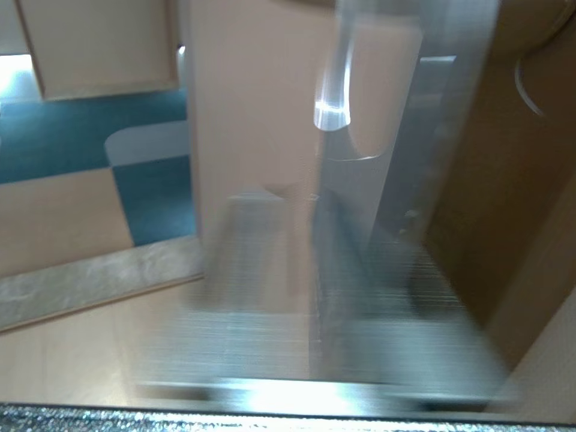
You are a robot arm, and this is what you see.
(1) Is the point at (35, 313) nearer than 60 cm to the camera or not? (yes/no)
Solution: no
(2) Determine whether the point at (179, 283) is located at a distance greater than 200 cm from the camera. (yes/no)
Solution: no
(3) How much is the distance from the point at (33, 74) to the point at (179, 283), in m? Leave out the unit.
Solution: 2.175
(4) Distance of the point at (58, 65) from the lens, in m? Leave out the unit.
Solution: 2.588
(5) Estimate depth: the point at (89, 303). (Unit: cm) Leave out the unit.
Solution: 124.7
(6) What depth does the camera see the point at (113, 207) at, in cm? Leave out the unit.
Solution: 169.0
